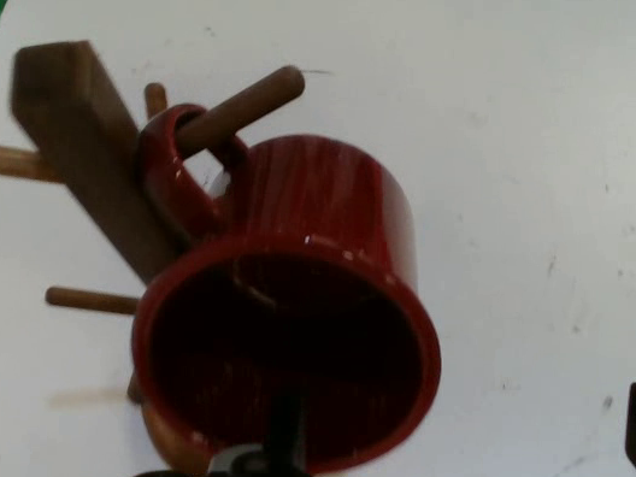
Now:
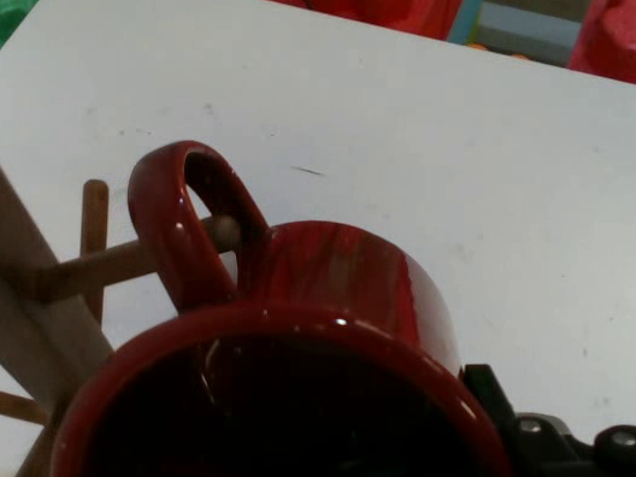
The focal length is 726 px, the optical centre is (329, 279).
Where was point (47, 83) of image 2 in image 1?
[54, 36]
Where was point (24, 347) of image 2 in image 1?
[136, 224]
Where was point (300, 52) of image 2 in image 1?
out of view
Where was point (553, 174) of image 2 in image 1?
[551, 29]
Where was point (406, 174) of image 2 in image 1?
[410, 56]
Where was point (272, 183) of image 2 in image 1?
hidden
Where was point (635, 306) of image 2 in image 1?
out of view
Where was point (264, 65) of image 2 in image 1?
out of view
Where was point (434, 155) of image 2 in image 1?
[434, 34]
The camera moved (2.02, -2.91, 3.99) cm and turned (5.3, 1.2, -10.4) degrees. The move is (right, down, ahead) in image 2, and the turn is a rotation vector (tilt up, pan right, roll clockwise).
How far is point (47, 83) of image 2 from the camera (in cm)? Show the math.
In image 1: (54, 36)
Lens distortion: small
Without the rotation = (54, 36) rotated by (-5.3, -1.2, 10.4) degrees = (86, 61)
Shift in x = 86 - 47 = 39 px
Pixels from centre = 86 - 329 = -243 px
Depth = (focal length * move right - pixels from centre * move ahead) / shift = (726 * 2.02 - (-243) * 3.99) / 39 = (1466.52 - (-969.57)) / 39 = 2436.09 / 39 = 62.5 cm
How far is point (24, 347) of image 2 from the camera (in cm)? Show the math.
In image 1: (136, 224)
Lens distortion: small
Without the rotation = (136, 224) rotated by (-5.3, -1.2, 10.4) degrees = (128, 255)
Shift in x = 128 - 24 = 104 px
Pixels from centre = 128 - 329 = -201 px
Depth = (focal length * move right - pixels from centre * move ahead) / shift = (726 * 2.02 - (-201) * 3.99) / 104 = (1466.52 - (-801.99)) / 104 = 2268.51 / 104 = 21.8 cm
